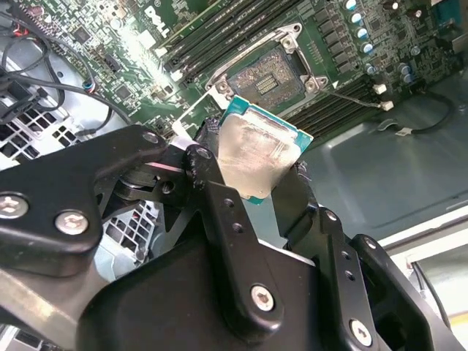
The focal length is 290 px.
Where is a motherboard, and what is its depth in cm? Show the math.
Position in the image: (159, 55)
Edges: (93, 70), (455, 70)
Size in the image = 455 − 93 = 362 px
Real size ≈ 34.2 cm
Depth = focal length × real size ÷ size in the image = 290 × 34.2 ÷ 362 = 27.4 cm
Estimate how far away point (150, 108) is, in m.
0.296
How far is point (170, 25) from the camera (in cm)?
25.2
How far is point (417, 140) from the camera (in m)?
0.248
